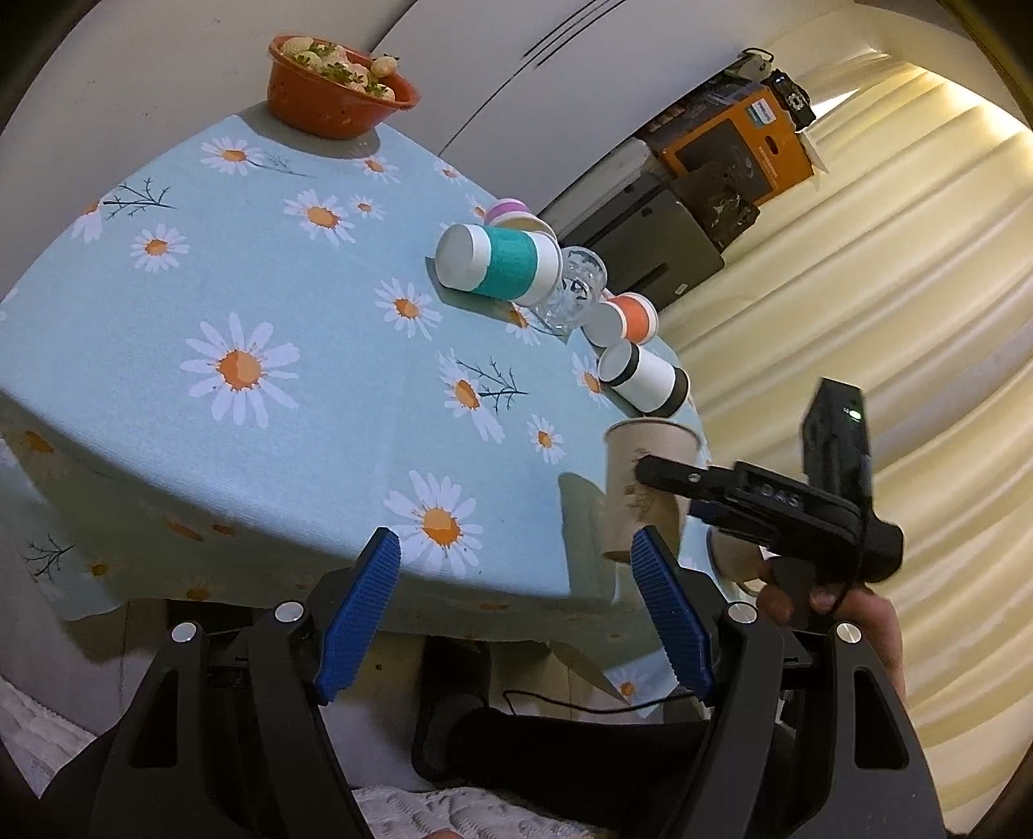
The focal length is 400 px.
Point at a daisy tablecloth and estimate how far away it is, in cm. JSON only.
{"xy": [246, 336], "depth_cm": 16.8}
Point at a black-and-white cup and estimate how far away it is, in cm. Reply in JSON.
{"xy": [646, 388], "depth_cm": 41.8}
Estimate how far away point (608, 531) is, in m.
0.244
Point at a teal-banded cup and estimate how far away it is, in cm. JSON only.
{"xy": [498, 265], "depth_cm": 29.2}
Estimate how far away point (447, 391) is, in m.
0.259
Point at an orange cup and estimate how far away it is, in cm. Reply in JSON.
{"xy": [623, 320], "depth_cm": 43.4}
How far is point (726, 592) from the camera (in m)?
0.434
